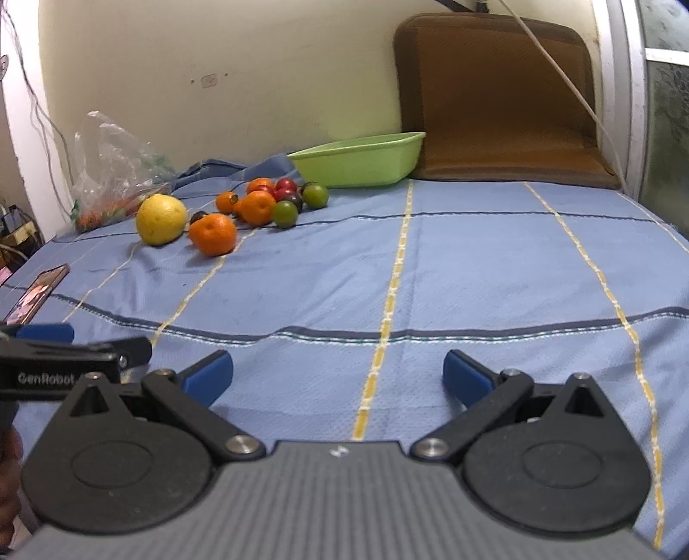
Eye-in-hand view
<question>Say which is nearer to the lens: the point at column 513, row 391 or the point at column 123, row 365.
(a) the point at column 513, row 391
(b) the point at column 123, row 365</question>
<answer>a</answer>
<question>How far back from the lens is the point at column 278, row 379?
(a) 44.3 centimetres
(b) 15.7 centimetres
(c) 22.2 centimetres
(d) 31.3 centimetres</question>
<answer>b</answer>
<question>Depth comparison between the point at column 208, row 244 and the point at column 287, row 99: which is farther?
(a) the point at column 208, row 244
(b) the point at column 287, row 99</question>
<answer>b</answer>
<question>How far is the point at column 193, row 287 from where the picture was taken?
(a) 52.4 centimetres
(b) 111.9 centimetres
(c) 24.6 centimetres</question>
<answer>c</answer>
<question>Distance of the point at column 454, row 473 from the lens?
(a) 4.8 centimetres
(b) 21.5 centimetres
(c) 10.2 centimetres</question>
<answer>a</answer>
